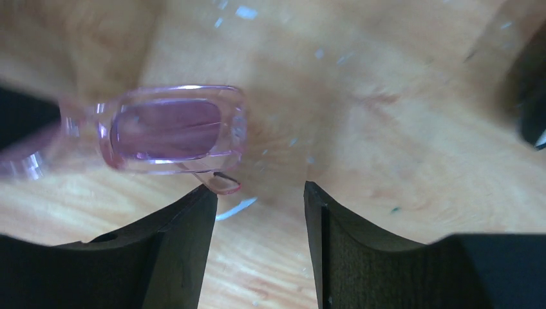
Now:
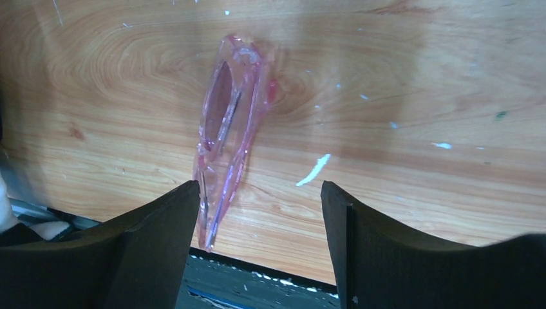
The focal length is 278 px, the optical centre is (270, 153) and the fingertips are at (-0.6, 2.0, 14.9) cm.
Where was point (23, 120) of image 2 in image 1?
out of view
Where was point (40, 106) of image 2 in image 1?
out of view
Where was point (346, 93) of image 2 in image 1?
[296, 150]
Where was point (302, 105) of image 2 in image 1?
[254, 146]
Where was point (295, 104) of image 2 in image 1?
[248, 141]
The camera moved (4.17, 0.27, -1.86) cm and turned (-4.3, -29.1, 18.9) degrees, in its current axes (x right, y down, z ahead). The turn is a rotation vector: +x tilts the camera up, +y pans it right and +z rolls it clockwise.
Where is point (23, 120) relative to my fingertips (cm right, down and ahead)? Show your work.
Same point in image 1: out of view, so can't triangulate
Depth by eye ≈ 25.7 cm
Right of the camera ≈ -23.2 cm
Down from the camera ≈ -3.1 cm
Offset = (right, down, depth) - fingertips = (-23.2, -3.1, 25.7) - (-0.6, 2.0, 14.9) = (-22.6, -5.1, 10.8) cm
Is that point where the fingertips would close? no
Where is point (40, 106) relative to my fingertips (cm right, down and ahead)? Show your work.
Same point in image 1: out of view, so can't triangulate
Depth by eye ≈ 23.7 cm
Right of the camera ≈ -19.9 cm
Down from the camera ≈ -4.0 cm
Offset = (right, down, depth) - fingertips = (-19.9, -4.0, 23.7) - (-0.6, 2.0, 14.9) = (-19.3, -6.0, 8.8) cm
Is that point where the fingertips would close? no
